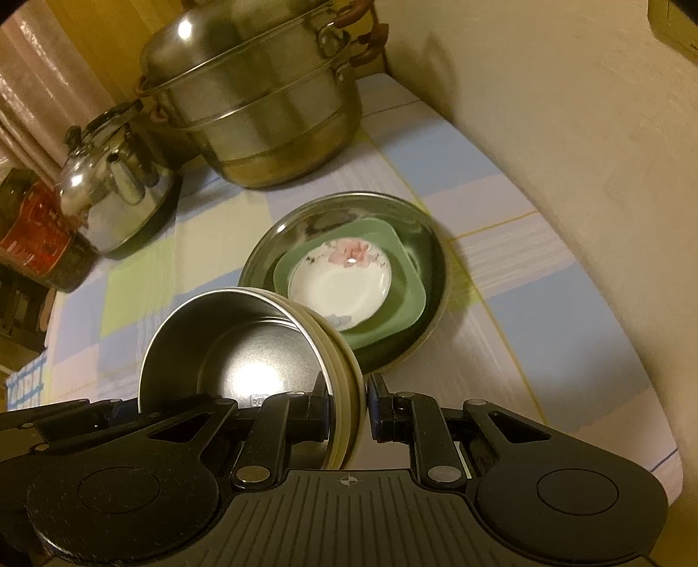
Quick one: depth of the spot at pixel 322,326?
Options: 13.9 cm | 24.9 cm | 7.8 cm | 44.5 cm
13.9 cm
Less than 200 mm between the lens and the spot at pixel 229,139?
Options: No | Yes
No
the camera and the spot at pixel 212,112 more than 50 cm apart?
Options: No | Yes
No
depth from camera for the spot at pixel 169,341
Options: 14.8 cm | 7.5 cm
14.8 cm
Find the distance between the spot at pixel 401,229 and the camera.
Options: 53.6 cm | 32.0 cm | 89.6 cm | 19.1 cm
32.0 cm
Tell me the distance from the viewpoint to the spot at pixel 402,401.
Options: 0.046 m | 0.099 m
0.099 m
